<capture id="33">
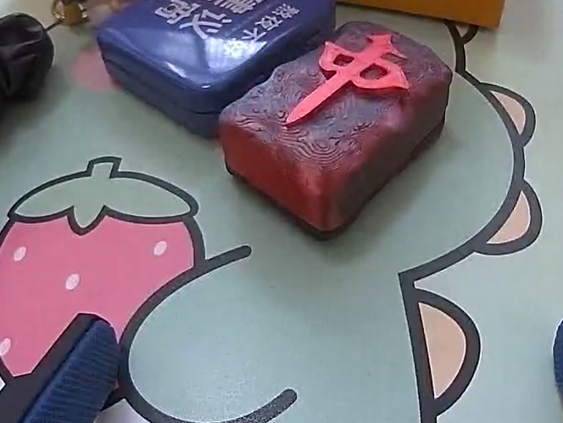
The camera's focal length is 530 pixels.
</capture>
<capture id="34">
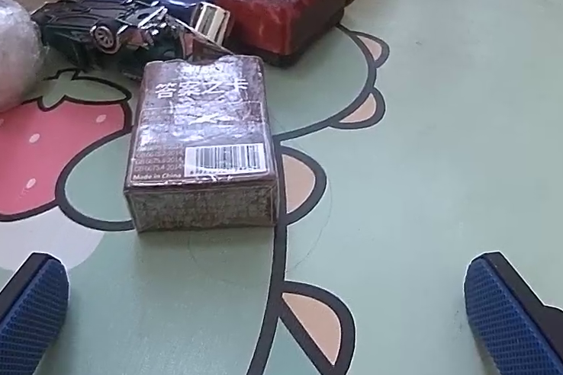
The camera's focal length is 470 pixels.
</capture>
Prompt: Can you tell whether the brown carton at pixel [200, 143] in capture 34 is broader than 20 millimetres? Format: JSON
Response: {"answer": true}

